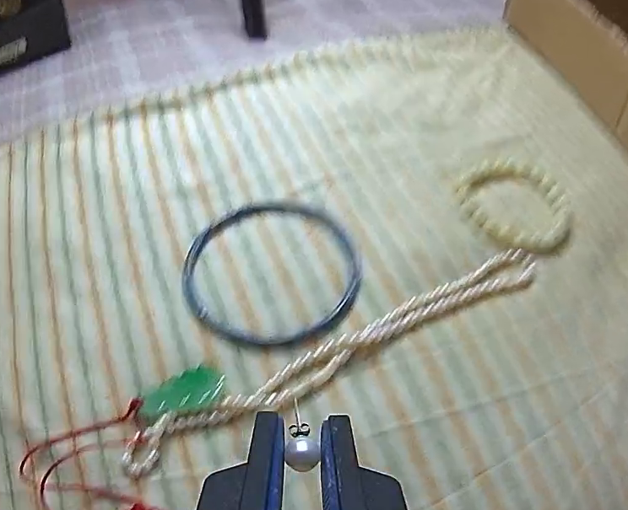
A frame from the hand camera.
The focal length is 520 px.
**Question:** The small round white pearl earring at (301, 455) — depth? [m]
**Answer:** The distance between the lens and the small round white pearl earring at (301, 455) is 0.112m.

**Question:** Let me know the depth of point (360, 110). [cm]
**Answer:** Seen from the camera, point (360, 110) lies at a depth of 27.6cm.

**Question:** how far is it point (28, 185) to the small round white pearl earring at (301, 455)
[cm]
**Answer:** The estimated distance from the small round white pearl earring at (301, 455) to point (28, 185) is 20.0cm.

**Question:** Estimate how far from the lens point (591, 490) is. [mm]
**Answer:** Seen from the camera, point (591, 490) lies at a depth of 158mm.

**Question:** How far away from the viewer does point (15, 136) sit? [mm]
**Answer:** Point (15, 136) appears at a camera distance of 255mm.

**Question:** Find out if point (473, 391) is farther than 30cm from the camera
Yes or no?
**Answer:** No

